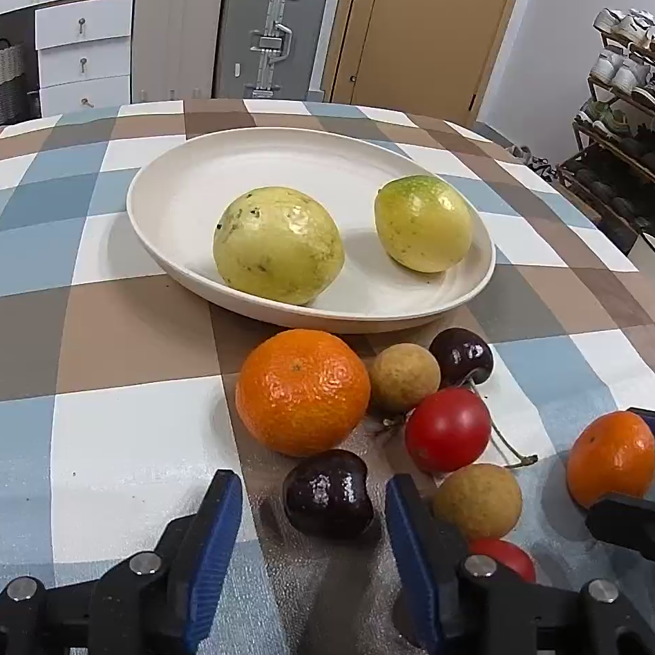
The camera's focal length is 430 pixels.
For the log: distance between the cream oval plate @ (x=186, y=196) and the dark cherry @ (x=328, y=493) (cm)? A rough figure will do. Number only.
19
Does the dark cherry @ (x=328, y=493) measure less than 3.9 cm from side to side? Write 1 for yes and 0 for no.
1
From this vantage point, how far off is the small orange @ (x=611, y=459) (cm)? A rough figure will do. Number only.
13
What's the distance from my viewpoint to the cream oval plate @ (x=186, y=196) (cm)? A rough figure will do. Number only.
22
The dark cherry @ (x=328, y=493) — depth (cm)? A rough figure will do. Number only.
11
